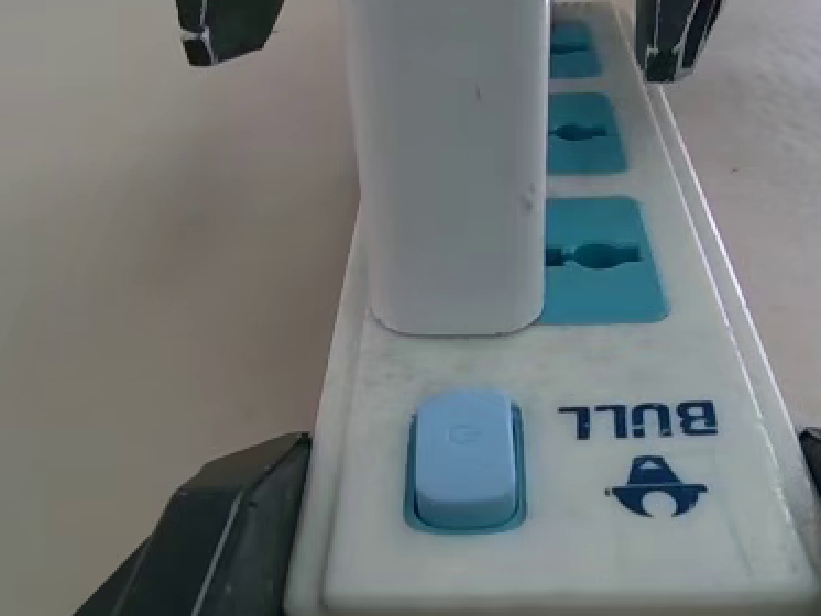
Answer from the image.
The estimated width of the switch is 0.5 inches.
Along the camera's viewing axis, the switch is 3.7 inches out.
